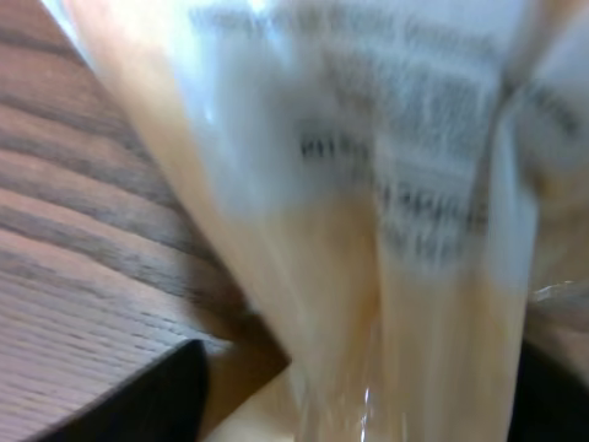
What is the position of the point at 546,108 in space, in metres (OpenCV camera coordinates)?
(0.051, -0.023, 0.076)

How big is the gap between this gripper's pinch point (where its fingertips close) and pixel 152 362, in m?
0.05

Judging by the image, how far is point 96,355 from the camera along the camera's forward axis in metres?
0.11

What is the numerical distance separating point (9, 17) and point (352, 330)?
95 millimetres

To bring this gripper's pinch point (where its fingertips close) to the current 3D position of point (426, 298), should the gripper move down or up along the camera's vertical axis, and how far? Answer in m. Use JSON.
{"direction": "up", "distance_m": 0.018}

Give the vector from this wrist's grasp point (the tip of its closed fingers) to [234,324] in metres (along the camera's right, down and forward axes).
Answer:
(-0.024, -0.007, 0.011)

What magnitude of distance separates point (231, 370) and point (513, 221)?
0.08m

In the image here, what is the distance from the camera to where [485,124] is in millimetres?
76

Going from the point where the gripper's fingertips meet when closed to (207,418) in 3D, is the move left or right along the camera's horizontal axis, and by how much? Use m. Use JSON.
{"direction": "left", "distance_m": 0.027}

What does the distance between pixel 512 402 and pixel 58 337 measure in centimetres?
11.1

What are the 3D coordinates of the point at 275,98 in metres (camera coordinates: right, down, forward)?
(-0.004, -0.024, 0.081)

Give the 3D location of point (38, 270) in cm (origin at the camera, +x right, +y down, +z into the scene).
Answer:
(-6.4, 1.2, 10.6)

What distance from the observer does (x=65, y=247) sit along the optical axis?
4.05 inches

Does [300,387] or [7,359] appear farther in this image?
[7,359]

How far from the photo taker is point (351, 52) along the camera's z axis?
7.5 centimetres

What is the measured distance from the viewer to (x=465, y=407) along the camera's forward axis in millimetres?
71

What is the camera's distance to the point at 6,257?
0.10 m

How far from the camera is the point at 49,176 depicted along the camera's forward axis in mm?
97

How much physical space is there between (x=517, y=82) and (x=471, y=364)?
5.6 cm

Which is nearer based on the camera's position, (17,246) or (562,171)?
(562,171)

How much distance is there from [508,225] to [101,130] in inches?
3.59

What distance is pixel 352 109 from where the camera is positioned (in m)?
0.08

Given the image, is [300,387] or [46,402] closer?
[300,387]

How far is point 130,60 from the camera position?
8.2 cm

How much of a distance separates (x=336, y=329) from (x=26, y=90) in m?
0.08
